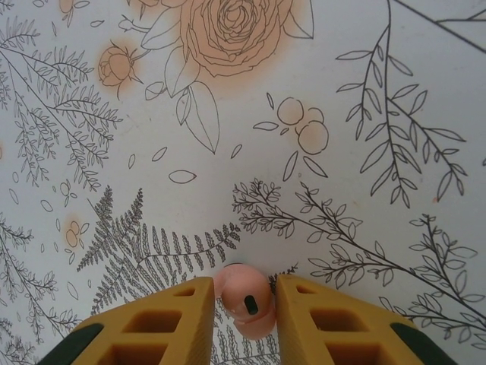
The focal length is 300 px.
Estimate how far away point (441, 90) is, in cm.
7.1
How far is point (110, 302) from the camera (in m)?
0.136
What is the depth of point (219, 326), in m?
0.108
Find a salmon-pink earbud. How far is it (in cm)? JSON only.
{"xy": [243, 293], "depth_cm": 9.0}
